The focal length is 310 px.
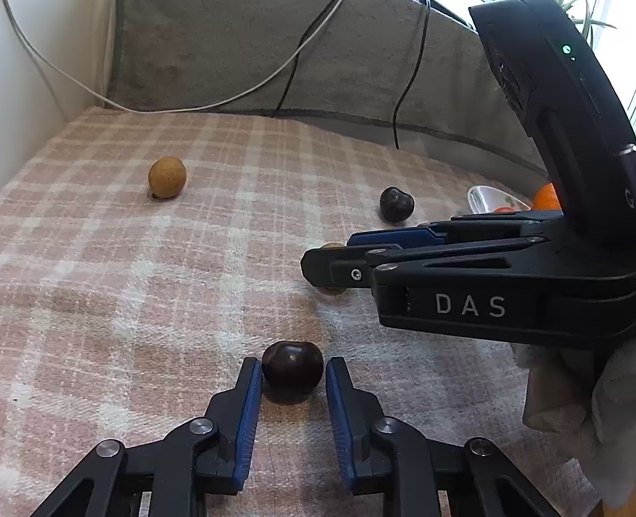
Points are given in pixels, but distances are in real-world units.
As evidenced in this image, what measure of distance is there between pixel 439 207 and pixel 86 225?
29.2cm

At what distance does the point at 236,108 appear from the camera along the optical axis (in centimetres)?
33.7

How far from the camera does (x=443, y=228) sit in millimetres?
156

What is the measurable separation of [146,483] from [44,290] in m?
0.120

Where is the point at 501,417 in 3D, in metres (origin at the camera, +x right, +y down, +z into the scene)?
(0.105, 0.085, 0.136)

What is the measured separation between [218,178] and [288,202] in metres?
0.057

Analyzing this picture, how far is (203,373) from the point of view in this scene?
0.381 ft

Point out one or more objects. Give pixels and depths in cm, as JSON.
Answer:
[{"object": "dark cherry", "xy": [293, 361], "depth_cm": 11.3}]

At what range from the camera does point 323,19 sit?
27.1 centimetres

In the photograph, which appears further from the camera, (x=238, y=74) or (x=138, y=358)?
(x=238, y=74)

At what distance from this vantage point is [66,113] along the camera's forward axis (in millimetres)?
225

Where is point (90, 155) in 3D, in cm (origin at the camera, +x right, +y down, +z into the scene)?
(-19.1, -9.3, 20.5)

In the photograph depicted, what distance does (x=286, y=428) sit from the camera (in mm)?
110

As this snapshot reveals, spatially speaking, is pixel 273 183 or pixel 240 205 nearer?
pixel 240 205

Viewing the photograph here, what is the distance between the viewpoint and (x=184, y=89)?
0.305 meters

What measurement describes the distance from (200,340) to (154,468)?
0.236 feet

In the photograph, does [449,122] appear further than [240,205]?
Yes

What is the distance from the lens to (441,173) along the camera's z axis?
1.184 ft
